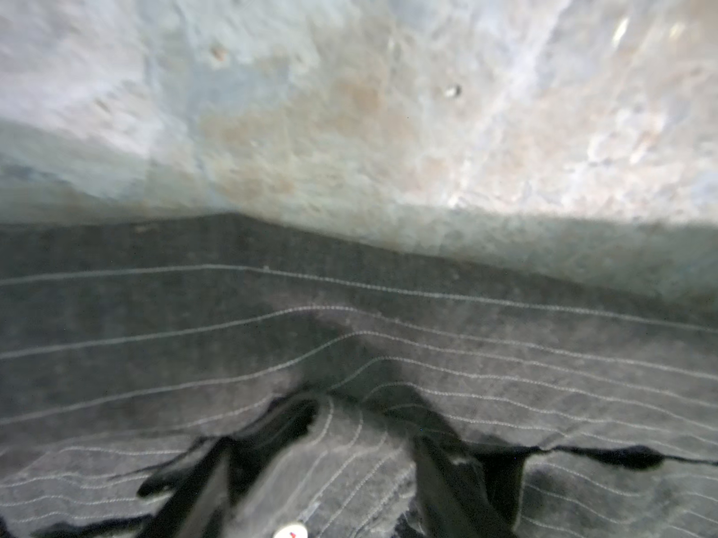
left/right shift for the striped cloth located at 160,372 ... left by 4 centimeters
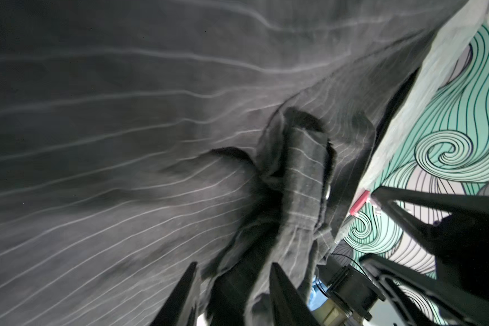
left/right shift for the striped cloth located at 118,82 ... left by 3 centimeters
